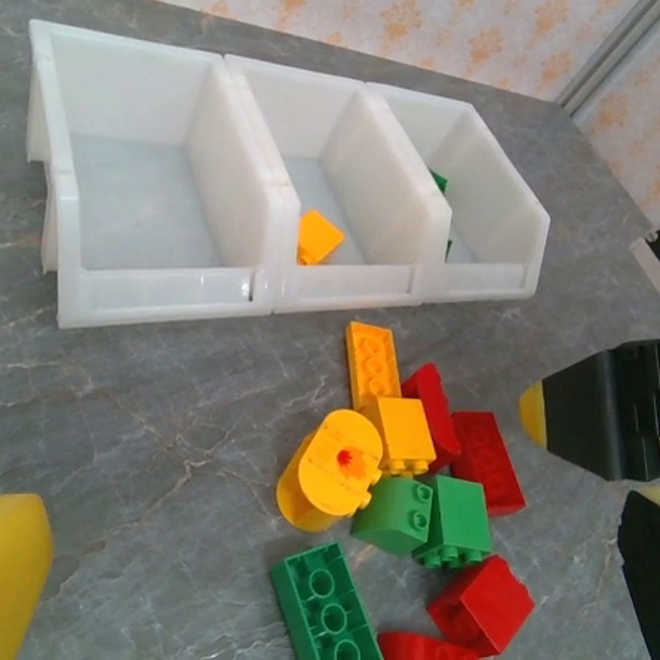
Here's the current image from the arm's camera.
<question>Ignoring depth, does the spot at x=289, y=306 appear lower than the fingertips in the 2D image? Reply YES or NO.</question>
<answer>NO.</answer>
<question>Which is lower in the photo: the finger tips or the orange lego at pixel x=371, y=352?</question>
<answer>In the photo, the finger tips appear lower than the orange lego at pixel x=371, y=352.</answer>
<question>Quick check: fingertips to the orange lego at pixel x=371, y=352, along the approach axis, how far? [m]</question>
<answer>I'd say 0.267 m.</answer>
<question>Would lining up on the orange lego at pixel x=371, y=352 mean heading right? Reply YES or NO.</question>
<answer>YES</answer>
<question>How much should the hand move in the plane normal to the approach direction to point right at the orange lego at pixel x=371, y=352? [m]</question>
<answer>Shift 0.027 m right and 0.125 m down.</answer>
